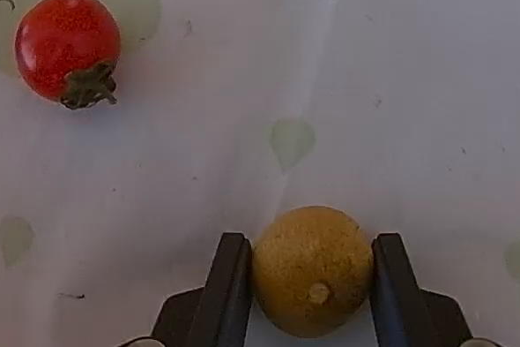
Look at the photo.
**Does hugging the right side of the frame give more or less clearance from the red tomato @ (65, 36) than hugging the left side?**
More

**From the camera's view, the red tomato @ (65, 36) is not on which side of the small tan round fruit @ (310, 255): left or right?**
Right

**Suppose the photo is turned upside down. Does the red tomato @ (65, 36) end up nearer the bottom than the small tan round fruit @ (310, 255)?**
Yes

